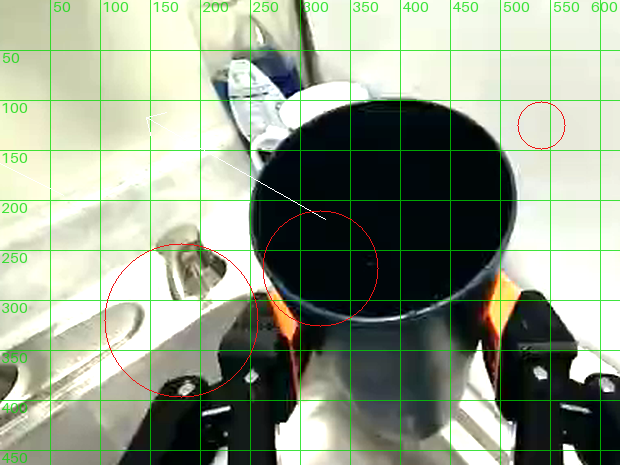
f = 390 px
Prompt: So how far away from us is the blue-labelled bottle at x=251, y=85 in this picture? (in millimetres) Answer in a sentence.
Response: It's 401 mm away.

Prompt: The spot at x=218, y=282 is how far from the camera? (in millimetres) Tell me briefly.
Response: Around 450 mm.

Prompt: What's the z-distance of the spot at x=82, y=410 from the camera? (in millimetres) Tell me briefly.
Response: 409 mm from the camera.

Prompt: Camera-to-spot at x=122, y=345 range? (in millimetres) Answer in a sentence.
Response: Its depth is about 425 mm.

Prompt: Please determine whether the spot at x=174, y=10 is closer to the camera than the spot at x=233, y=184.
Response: Yes

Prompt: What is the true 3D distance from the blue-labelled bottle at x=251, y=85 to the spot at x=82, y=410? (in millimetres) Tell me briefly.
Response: Roughly 340 mm.

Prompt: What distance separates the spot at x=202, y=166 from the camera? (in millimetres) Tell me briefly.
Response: 489 mm from the camera.

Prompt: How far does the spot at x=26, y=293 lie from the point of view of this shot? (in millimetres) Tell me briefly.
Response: Roughly 465 mm from the viewpoint.

